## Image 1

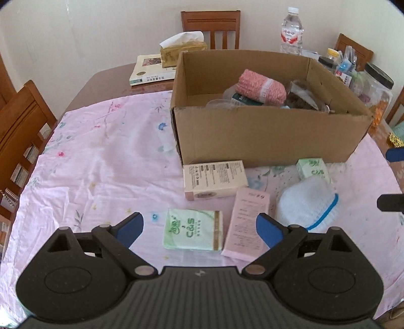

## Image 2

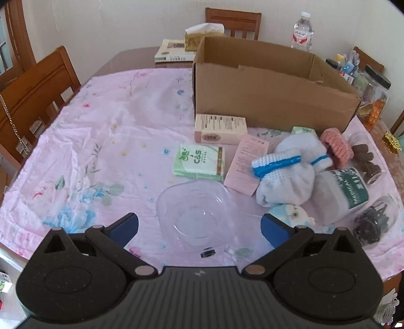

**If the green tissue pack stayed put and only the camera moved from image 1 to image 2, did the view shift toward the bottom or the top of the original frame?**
the bottom

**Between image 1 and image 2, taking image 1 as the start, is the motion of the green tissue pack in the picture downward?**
no

